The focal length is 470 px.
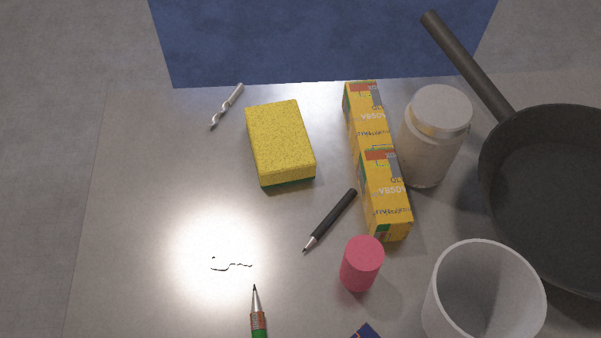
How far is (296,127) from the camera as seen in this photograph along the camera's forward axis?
53.7 centimetres

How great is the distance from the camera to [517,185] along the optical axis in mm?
537

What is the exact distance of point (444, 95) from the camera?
1.537 feet

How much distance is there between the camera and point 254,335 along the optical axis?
0.430m

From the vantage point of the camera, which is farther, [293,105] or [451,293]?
[293,105]

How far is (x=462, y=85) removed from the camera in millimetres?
625

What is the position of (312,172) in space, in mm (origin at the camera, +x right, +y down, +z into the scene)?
(13, 4, 523)

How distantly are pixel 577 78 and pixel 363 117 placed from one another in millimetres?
324

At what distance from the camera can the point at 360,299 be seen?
0.464 meters

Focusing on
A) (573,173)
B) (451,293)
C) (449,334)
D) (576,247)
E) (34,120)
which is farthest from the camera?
(34,120)

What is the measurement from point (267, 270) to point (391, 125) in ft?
0.793

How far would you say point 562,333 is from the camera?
45.1 cm

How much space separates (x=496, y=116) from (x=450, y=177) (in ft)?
0.298

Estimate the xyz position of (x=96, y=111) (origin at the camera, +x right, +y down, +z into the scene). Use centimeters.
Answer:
(-62.2, -17.5, 141.0)

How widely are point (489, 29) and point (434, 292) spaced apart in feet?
4.963

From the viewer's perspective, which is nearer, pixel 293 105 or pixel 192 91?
pixel 293 105

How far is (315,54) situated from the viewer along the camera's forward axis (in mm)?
1049
